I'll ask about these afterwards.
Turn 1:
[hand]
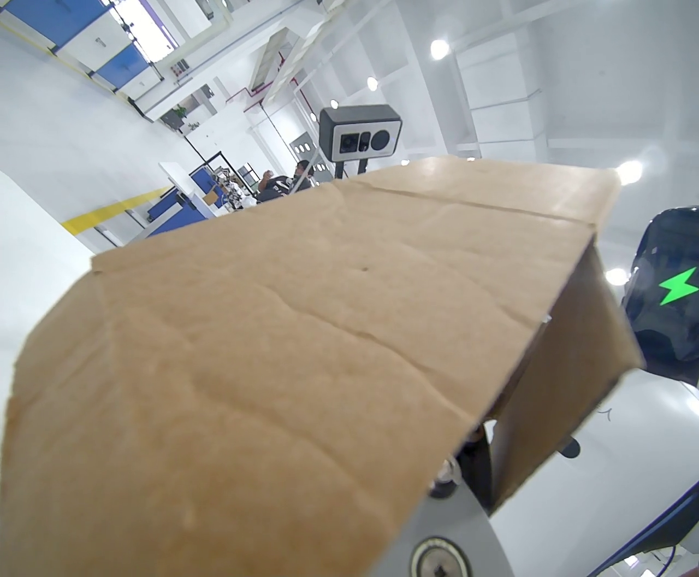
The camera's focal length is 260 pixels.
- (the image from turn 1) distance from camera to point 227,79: 4.81 metres.
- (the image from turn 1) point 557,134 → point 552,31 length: 1.10 metres.
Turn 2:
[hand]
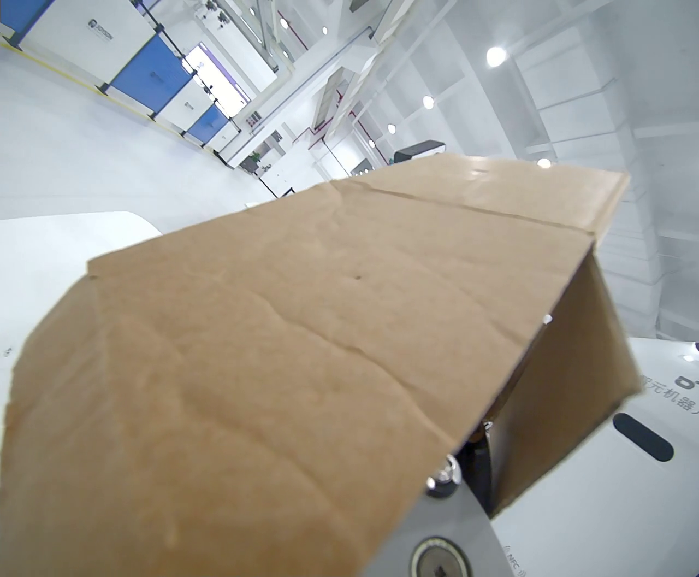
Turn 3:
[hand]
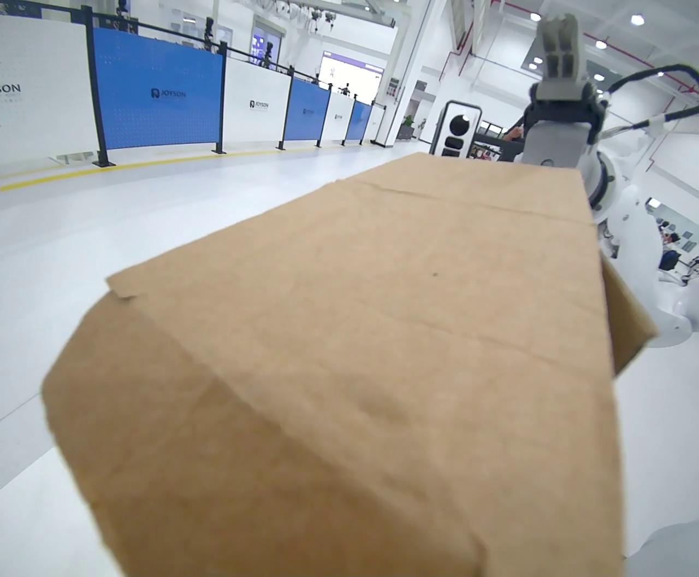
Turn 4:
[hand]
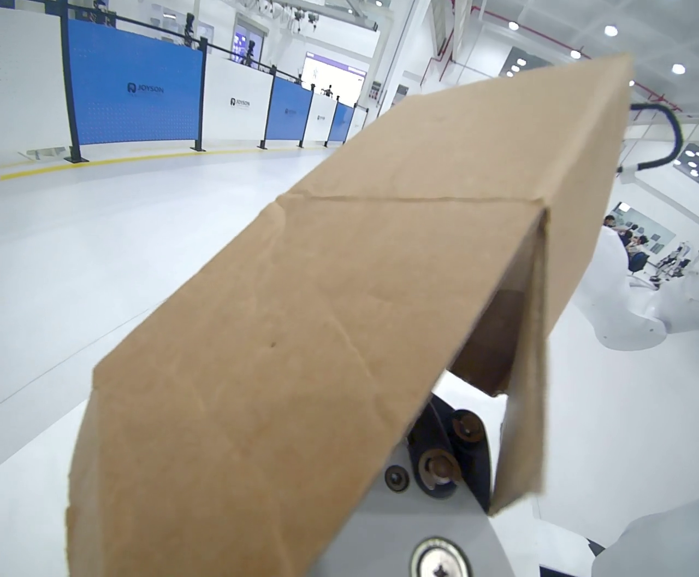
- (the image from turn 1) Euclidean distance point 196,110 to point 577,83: 5.74 metres.
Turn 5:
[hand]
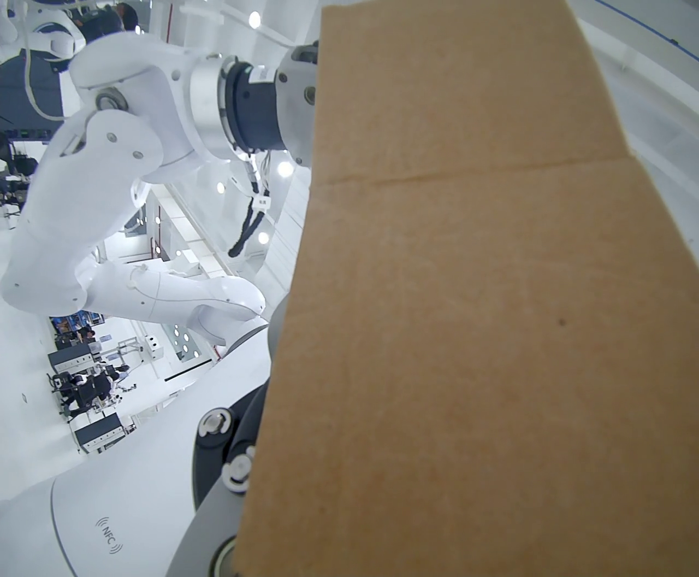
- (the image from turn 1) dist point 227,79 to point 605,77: 5.80 metres.
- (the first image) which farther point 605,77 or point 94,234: Point 605,77.
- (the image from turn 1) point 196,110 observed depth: 4.68 metres.
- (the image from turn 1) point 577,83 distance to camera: 2.41 metres.
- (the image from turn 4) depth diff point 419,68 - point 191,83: 3.11 metres.
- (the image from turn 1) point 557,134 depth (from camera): 2.96 metres.
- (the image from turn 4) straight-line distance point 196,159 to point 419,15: 5.32 metres.
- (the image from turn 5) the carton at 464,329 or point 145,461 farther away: Point 145,461.
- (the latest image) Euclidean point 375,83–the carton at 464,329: 0.06 metres.
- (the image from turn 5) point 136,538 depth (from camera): 0.25 metres.
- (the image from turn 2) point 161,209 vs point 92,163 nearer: Point 92,163.
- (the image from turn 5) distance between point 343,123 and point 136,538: 0.41 metres.
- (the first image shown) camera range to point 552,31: 2.26 metres.
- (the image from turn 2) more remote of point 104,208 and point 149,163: Point 149,163.
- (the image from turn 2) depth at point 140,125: 3.53 metres.
